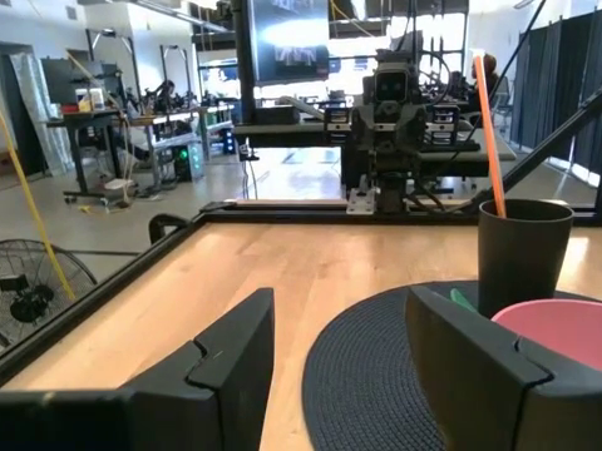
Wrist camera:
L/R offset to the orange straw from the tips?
Right: 182 millimeters
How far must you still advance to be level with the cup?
221 millimeters
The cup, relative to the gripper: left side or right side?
Right
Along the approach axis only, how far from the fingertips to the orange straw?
300 millimeters
